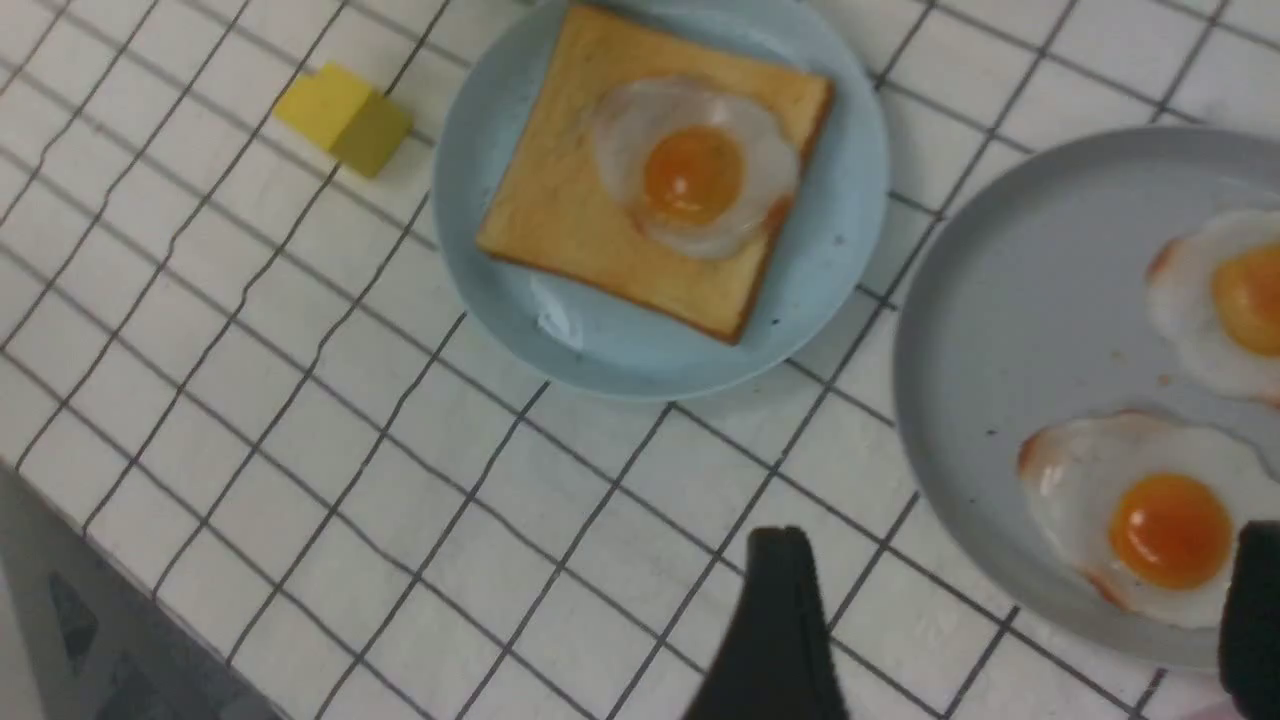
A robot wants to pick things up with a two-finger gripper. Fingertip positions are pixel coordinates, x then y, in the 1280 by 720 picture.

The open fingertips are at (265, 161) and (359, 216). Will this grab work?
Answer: No

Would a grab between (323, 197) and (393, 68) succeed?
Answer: Yes

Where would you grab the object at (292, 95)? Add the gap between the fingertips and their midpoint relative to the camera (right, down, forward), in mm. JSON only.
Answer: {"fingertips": [[323, 191], [389, 72]], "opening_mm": 62, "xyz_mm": [-137, -111, 411]}

